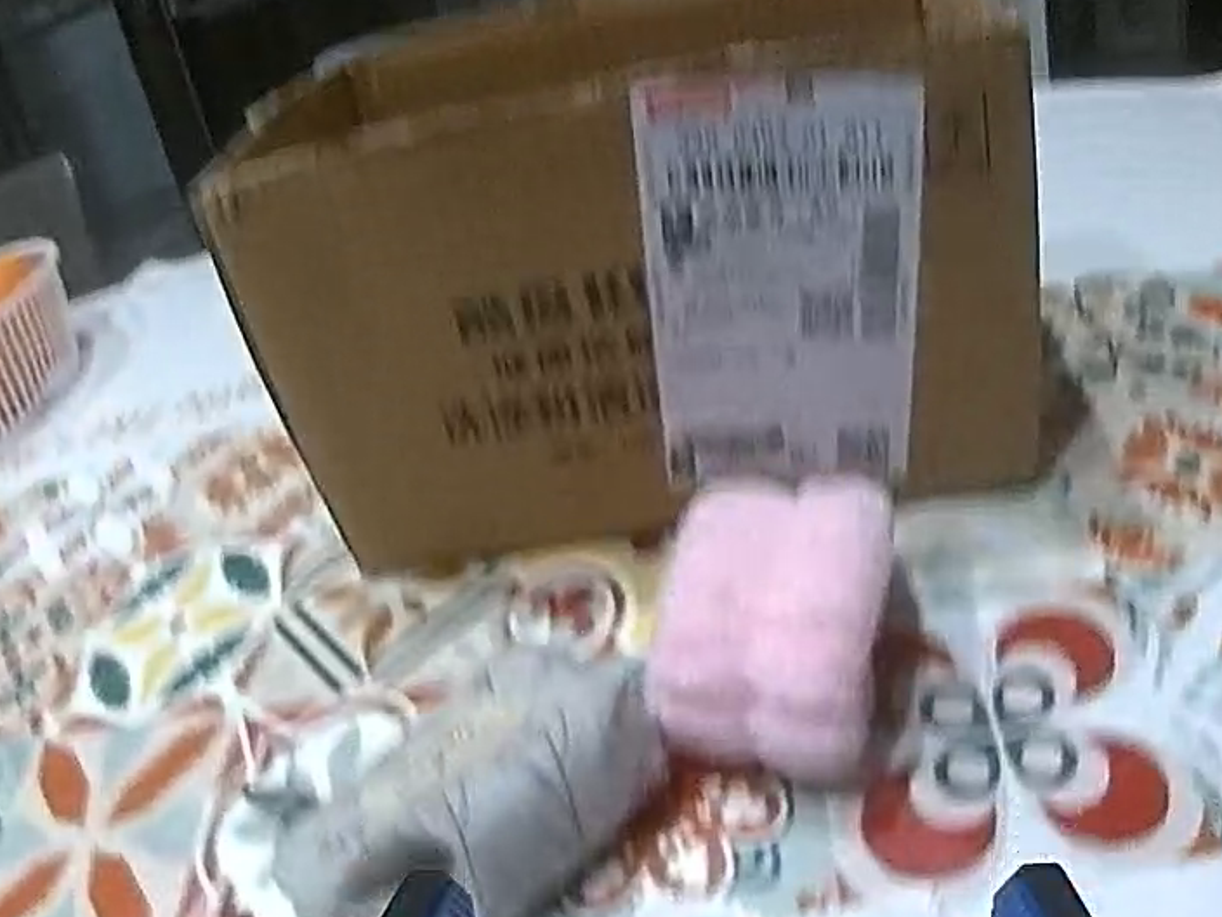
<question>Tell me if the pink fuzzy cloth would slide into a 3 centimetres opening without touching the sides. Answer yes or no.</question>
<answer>no</answer>
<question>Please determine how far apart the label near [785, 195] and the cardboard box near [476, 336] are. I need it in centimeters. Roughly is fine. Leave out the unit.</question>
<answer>9</answer>
